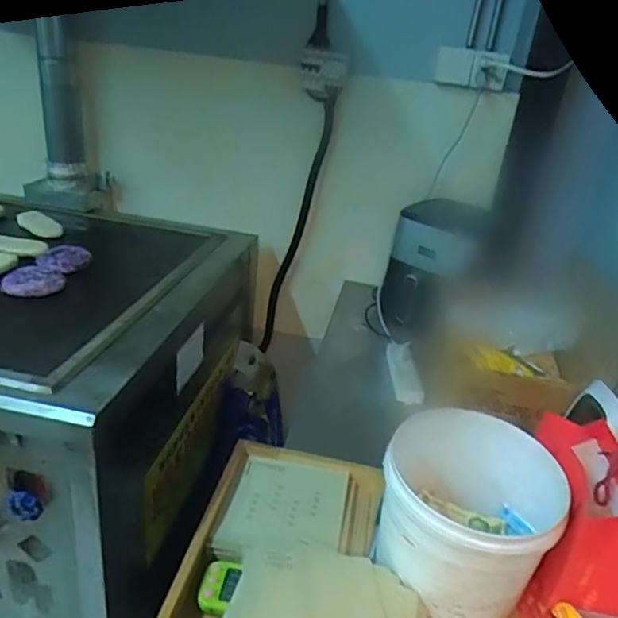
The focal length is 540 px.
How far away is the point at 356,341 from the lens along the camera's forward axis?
1.290 metres

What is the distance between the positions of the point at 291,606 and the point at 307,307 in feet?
3.737

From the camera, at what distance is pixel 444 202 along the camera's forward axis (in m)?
1.463

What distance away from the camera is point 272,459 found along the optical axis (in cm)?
84.8

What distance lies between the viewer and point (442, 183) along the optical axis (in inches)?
56.05

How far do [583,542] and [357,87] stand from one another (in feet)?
3.658

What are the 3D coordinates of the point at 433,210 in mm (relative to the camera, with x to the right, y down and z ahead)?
(337, -268, 1464)

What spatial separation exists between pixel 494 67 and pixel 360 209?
48.1 cm

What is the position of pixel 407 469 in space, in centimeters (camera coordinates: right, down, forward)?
(14.3, 23.2, 78.3)

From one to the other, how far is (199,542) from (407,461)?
0.308 m

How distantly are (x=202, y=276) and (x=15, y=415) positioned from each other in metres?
0.518

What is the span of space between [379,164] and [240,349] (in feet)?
2.036

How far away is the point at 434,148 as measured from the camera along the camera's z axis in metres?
1.393

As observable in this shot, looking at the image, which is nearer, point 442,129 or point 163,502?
point 163,502

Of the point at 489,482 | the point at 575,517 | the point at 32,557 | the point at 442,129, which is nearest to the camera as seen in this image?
the point at 575,517

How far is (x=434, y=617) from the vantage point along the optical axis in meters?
0.638

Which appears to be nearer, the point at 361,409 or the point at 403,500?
the point at 403,500

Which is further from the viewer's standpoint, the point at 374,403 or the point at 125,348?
the point at 374,403

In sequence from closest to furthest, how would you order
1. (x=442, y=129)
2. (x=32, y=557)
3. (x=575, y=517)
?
(x=575, y=517)
(x=32, y=557)
(x=442, y=129)

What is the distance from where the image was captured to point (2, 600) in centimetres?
99.2

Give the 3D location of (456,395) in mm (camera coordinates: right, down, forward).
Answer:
(251, 147, 919)

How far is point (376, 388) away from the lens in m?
1.141

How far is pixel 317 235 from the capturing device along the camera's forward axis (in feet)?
5.089
